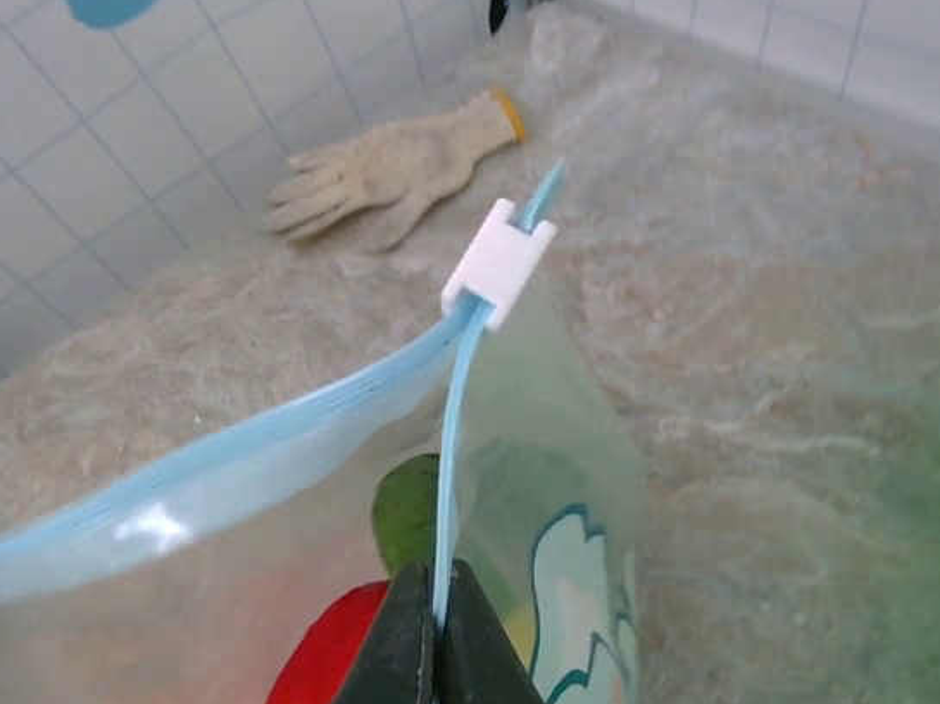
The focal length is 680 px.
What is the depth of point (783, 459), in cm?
36.4
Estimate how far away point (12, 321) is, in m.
0.624
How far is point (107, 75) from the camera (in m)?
0.547
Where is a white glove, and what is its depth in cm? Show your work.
Position in the image: (404, 164)
Edge pixels: (269, 228), (523, 138)
Size in the image = √((523 − 269)² + (228 − 138)²) = 269 px
True size ≈ 23.0 cm
Distance from the camera = focal length × true size ÷ size in the image = 680 × 23.0 ÷ 269 = 58.1 cm
